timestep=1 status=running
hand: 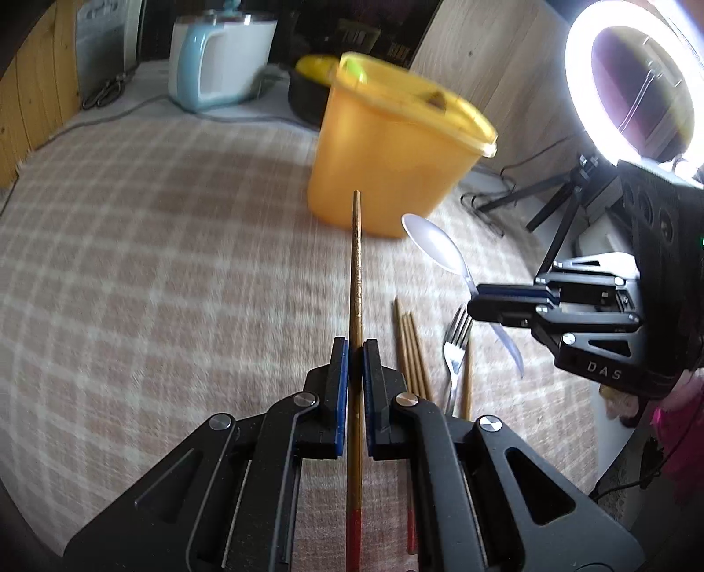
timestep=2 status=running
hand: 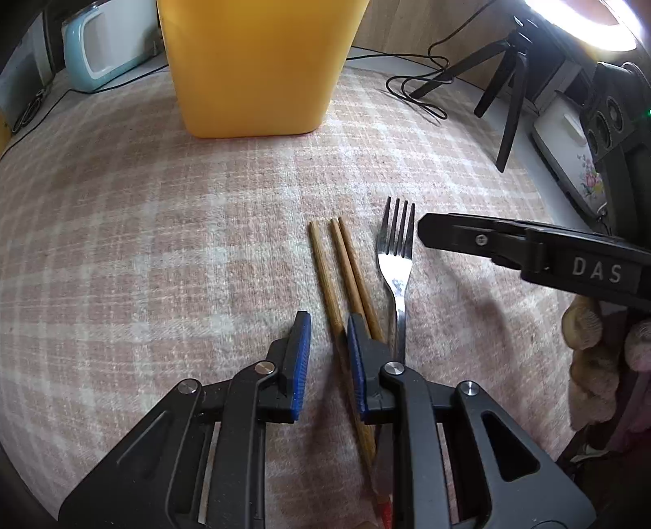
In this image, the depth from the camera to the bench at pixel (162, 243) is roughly 12.5 cm.
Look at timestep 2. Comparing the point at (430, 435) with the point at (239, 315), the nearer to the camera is the point at (430, 435).
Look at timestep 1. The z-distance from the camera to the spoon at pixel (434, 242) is 16.0 cm.
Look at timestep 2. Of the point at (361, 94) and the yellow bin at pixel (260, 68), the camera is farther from the point at (361, 94).
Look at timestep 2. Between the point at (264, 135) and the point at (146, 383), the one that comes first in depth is the point at (146, 383).
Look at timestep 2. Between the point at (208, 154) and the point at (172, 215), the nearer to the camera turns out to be the point at (172, 215).
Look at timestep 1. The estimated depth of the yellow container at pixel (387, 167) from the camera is 19.3 cm.
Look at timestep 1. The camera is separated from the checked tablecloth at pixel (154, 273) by 17.0 cm.
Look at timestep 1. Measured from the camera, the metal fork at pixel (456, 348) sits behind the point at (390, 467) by 7.2 cm.
